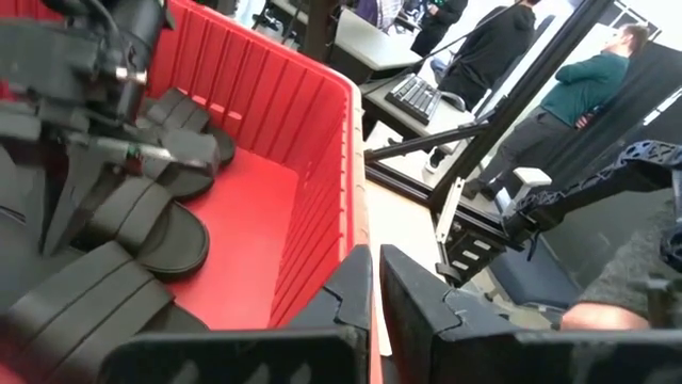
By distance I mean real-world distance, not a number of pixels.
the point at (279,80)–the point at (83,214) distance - 38 centimetres
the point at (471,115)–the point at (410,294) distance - 153 centimetres
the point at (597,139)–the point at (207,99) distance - 330 centimetres
